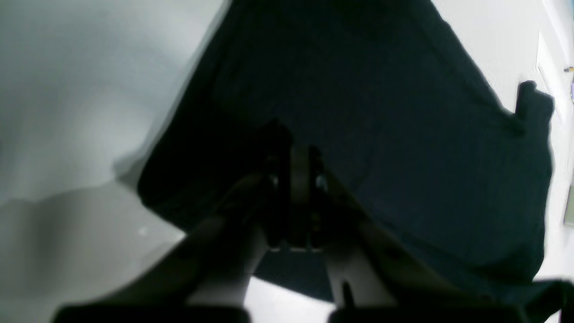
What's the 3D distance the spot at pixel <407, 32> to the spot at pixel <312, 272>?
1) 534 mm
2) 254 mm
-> 2
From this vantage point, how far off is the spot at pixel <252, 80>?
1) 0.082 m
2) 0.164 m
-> 2
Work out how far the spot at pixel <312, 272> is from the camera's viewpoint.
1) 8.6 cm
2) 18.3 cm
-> 2
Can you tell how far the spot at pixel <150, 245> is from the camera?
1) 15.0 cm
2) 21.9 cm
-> 1
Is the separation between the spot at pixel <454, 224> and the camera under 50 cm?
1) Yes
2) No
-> 1
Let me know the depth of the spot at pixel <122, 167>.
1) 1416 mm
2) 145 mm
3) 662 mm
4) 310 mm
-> 2
